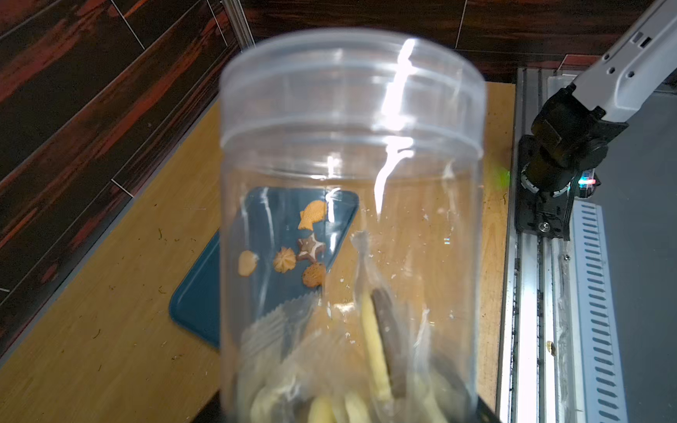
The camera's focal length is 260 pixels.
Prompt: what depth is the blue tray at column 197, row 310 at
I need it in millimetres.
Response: 403 millimetres

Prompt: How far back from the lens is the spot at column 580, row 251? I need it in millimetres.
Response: 376 millimetres

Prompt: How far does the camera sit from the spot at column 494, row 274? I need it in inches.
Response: 15.1 inches

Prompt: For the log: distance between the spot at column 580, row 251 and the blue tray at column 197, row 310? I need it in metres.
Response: 0.582 metres

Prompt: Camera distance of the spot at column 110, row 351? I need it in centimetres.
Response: 39.1 centimetres

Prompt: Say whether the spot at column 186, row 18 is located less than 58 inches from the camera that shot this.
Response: yep

